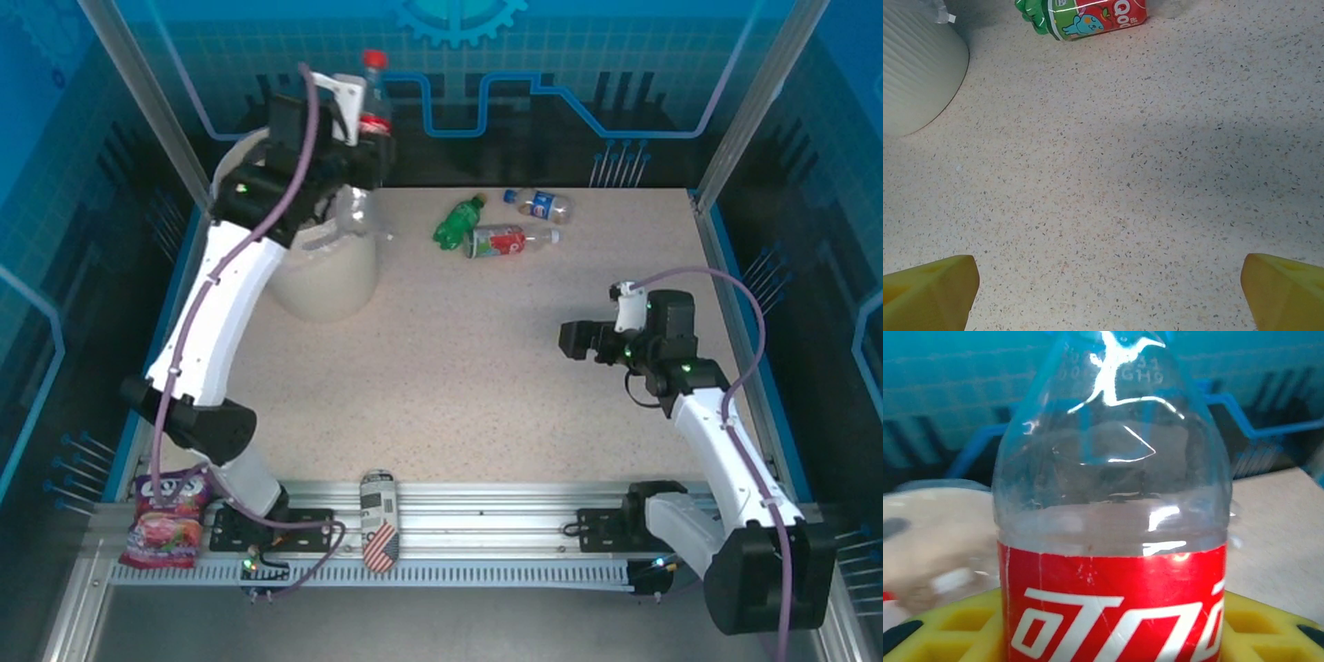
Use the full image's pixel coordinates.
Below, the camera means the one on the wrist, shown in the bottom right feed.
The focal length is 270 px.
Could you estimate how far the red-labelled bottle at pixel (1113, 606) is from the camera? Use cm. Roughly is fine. Roughly 5 cm.
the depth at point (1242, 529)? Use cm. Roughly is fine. 62 cm.
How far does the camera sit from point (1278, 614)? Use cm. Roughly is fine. I'd say 6 cm.
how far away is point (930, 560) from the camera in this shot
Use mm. 349 mm or so.
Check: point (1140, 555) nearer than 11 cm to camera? Yes.
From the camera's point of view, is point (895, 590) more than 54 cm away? No.
